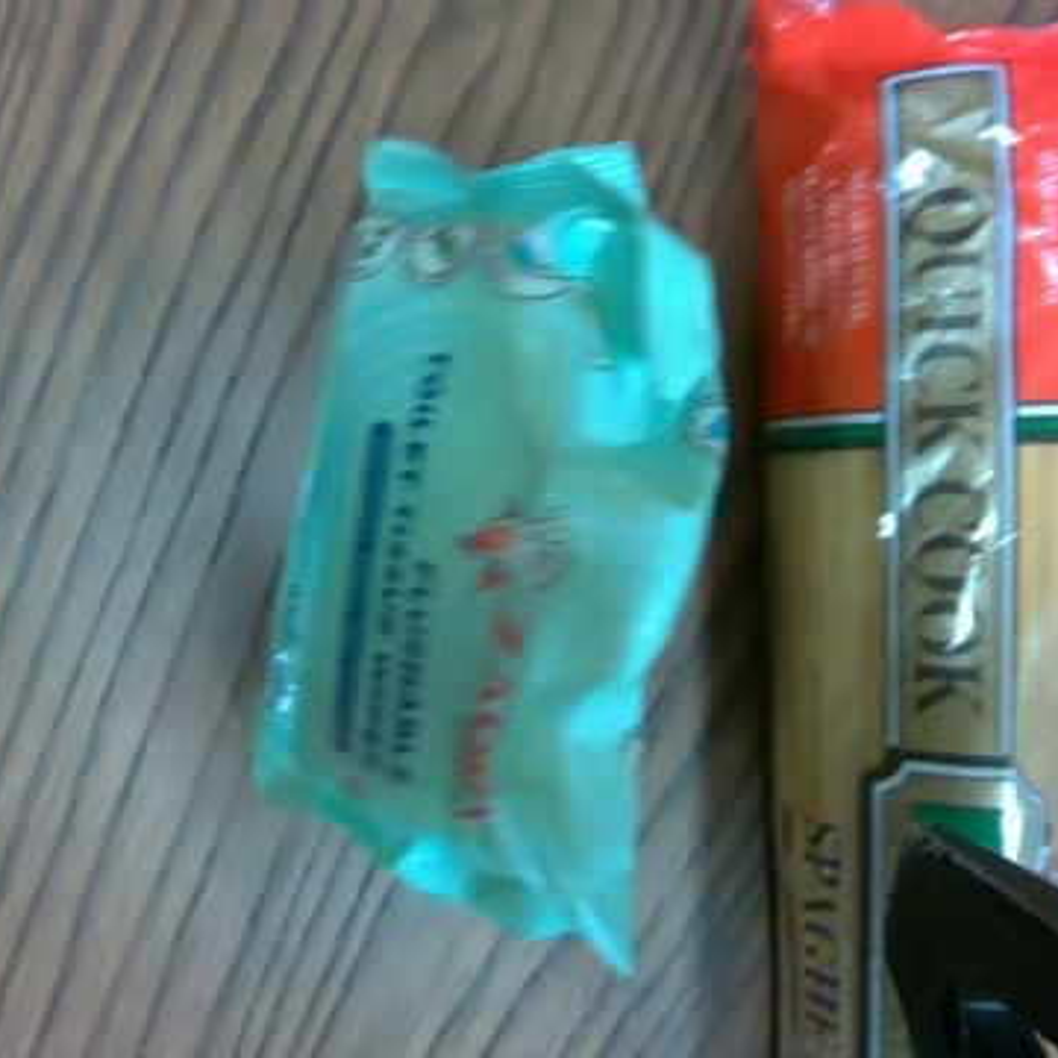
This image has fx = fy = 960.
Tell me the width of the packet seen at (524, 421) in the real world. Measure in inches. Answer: 2.3 in.
